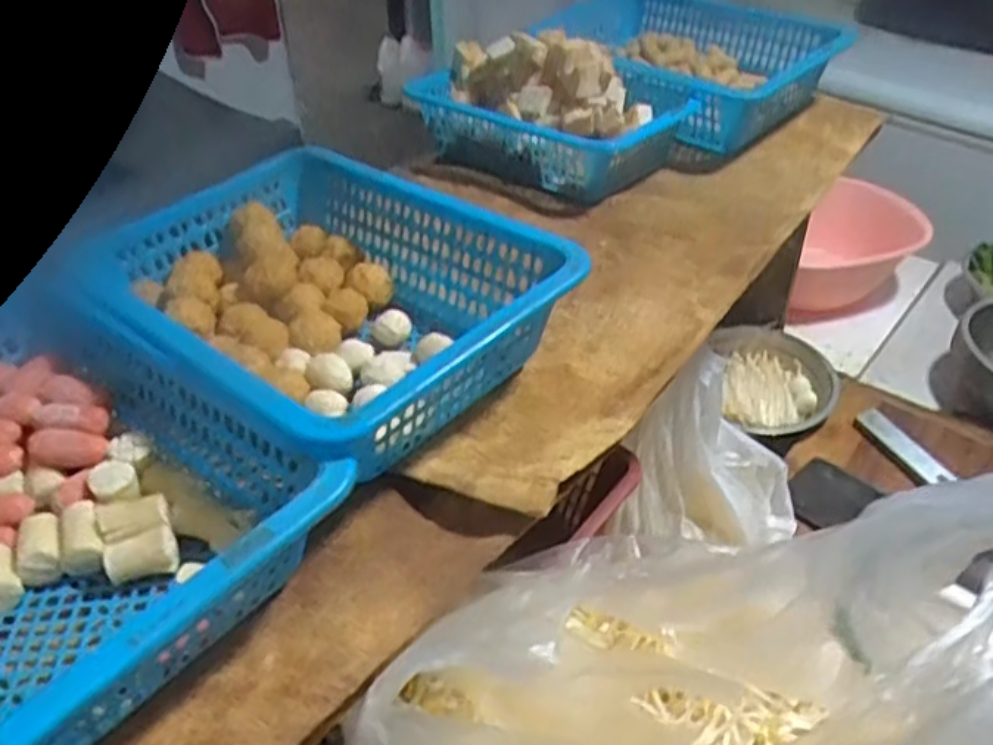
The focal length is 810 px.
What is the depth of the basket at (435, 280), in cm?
50.7
